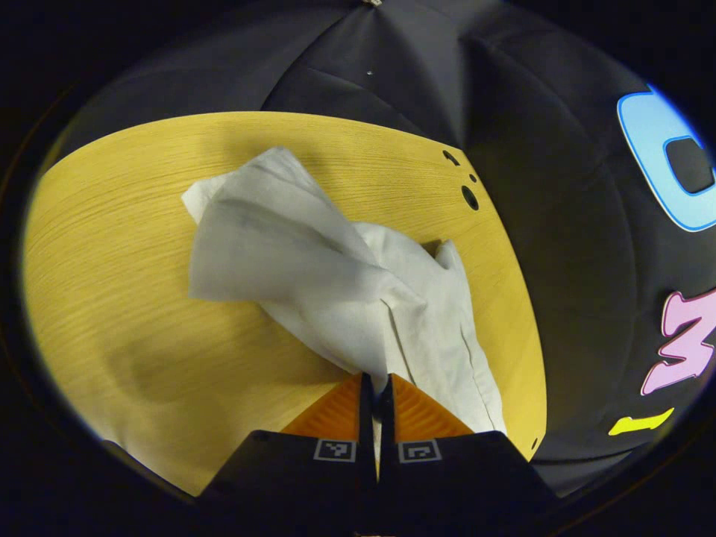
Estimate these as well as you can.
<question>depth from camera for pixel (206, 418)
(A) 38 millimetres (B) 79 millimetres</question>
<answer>B</answer>
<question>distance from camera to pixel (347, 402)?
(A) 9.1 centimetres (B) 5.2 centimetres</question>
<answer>A</answer>
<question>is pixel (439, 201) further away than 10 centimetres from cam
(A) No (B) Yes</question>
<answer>B</answer>
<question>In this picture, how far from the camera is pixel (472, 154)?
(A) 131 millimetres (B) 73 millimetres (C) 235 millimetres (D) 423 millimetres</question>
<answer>D</answer>
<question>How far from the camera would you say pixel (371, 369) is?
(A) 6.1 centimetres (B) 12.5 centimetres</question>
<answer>B</answer>
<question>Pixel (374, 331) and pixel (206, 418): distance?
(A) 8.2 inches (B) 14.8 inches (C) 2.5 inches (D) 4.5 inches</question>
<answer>D</answer>
